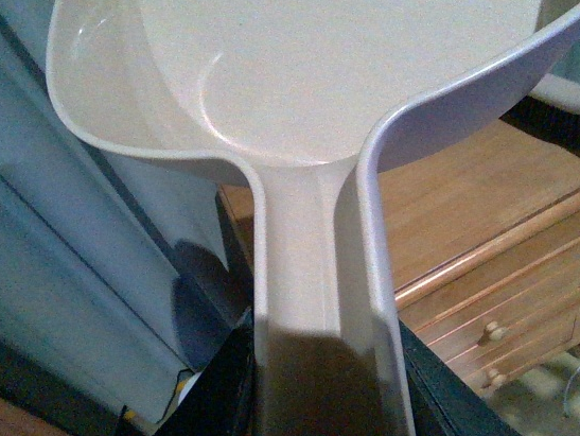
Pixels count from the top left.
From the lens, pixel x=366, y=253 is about 8 centimetres away.
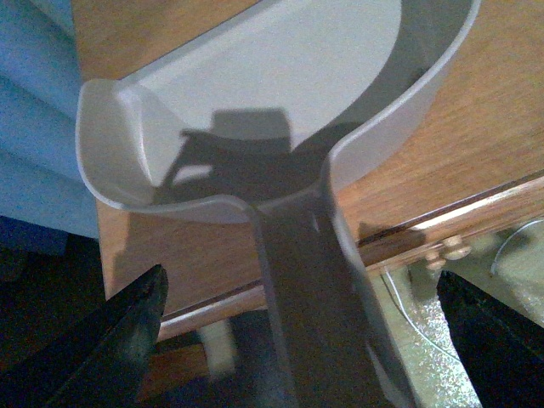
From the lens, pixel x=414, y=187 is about 17 centimetres away.
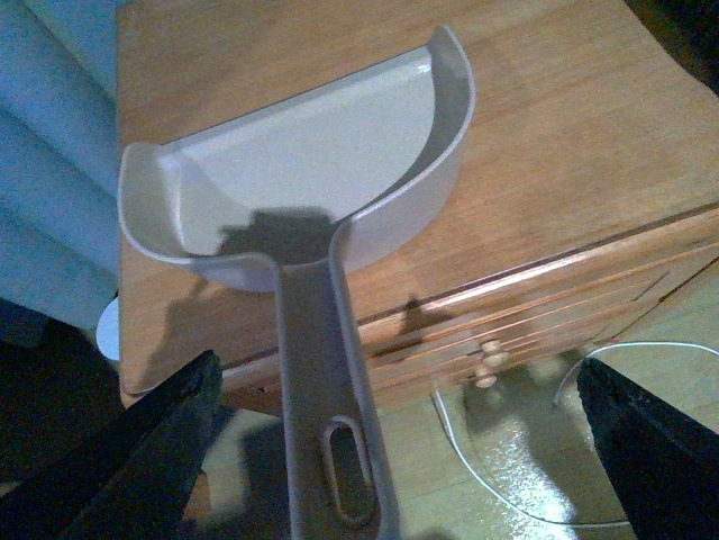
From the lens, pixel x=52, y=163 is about 54 centimetres away.
